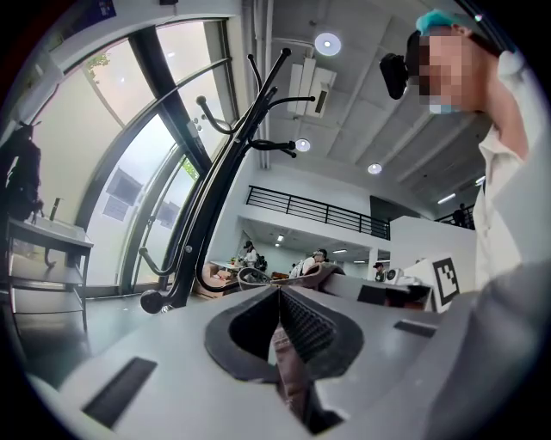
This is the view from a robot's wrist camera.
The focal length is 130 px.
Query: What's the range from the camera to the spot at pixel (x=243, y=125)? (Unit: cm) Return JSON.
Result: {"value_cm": 26.6}
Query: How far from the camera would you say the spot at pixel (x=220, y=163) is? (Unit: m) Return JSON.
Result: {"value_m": 0.243}
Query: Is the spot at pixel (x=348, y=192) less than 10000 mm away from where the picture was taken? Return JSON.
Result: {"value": true}
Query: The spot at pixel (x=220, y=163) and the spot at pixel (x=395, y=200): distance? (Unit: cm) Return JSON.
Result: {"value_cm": 762.4}
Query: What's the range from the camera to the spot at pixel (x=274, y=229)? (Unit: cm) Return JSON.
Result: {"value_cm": 535.4}
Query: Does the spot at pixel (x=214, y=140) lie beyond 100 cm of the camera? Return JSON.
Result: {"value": true}
